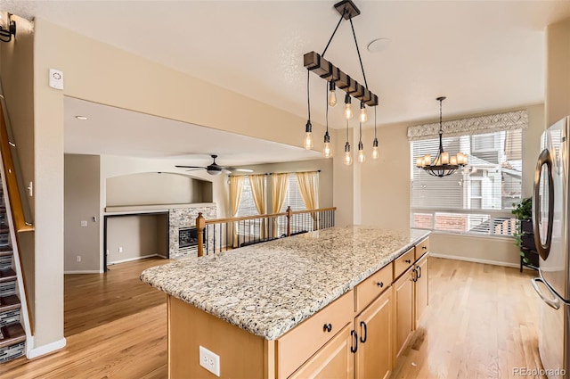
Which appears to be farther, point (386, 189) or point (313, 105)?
point (386, 189)

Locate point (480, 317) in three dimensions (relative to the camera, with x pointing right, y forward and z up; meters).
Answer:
(2.14, 3.03, -1.41)

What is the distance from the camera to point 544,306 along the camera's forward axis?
6.65 feet

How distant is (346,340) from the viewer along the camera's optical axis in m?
1.37

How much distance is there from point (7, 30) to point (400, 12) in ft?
12.2

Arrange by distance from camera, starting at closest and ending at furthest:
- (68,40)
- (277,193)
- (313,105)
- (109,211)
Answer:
(68,40)
(313,105)
(109,211)
(277,193)

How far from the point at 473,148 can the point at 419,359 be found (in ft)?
13.9

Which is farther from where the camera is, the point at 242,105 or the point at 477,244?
the point at 477,244

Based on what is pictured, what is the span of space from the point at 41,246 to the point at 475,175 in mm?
6206

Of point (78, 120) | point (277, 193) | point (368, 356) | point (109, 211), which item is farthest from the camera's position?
point (277, 193)

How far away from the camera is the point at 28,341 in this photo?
2.29m

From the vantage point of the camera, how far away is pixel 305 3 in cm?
196

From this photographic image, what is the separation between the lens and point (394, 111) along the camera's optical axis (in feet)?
15.2

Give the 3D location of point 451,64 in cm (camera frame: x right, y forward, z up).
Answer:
(177, 292, 132)

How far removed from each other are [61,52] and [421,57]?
3256mm

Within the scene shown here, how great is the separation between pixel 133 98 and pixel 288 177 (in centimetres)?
514

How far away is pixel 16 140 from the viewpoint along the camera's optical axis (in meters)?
2.86

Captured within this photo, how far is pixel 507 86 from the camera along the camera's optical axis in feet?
11.7

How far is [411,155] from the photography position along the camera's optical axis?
5.67 m

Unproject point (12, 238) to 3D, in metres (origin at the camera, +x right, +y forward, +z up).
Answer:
(-2.57, 2.60, -0.46)

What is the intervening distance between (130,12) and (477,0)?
254 cm

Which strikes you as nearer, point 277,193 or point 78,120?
point 78,120

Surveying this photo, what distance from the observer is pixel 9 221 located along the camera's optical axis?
2.64 meters
